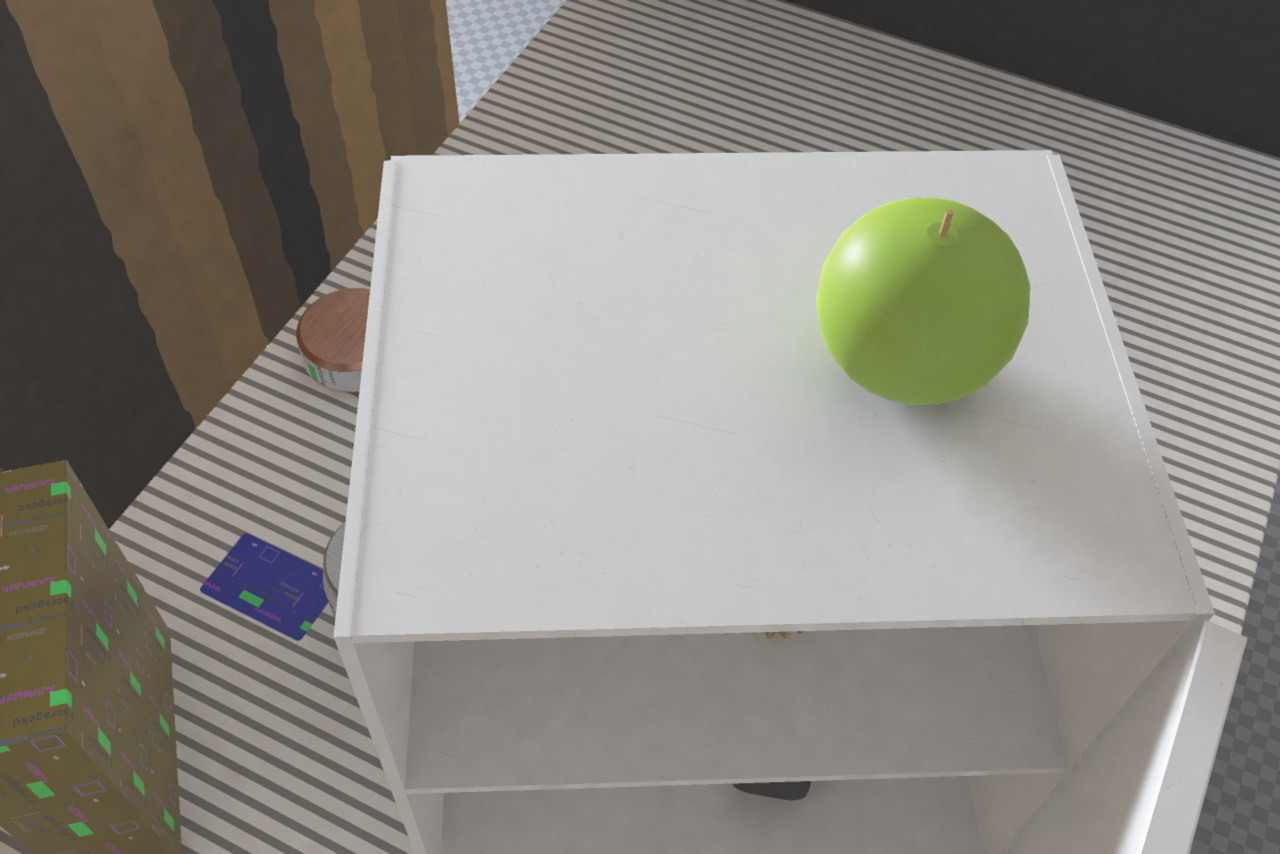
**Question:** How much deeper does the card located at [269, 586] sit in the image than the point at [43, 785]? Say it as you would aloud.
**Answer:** ten inches

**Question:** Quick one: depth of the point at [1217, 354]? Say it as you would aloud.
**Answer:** forty-one inches

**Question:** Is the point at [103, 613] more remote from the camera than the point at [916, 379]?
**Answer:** yes

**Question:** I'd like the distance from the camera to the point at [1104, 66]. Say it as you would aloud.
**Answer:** forty-seven inches

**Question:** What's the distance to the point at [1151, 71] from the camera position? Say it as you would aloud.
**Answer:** forty-seven inches

